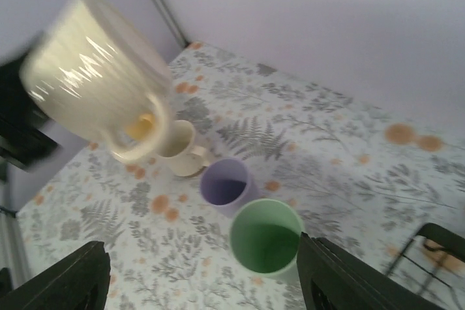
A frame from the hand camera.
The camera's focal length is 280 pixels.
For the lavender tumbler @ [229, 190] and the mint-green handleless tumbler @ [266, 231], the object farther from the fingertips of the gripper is the lavender tumbler.
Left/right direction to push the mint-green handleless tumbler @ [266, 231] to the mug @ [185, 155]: left.
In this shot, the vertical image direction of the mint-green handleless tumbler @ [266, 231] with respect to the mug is down.
